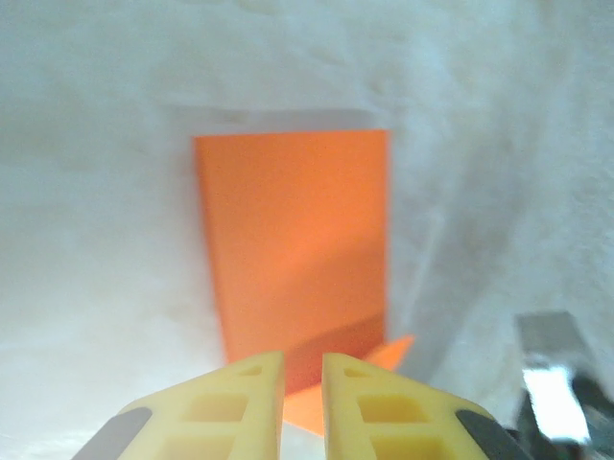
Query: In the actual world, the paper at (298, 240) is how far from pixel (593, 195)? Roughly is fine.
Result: The distance separating the paper at (298, 240) and pixel (593, 195) is roughly 42 cm.
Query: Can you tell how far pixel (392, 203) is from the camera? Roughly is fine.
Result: The distance from the camera to pixel (392, 203) is 21 cm.
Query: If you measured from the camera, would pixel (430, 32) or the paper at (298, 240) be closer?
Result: Pixel (430, 32) and the paper at (298, 240) differ in depth, and the closer of them is the paper at (298, 240).
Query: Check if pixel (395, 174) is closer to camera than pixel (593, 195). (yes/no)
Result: Yes.
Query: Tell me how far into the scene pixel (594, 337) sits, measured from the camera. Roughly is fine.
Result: In this image, the depth of pixel (594, 337) is roughly 47 cm.
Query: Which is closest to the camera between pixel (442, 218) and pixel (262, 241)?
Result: Of pixel (442, 218) and pixel (262, 241), the lower depth value goes to pixel (262, 241).
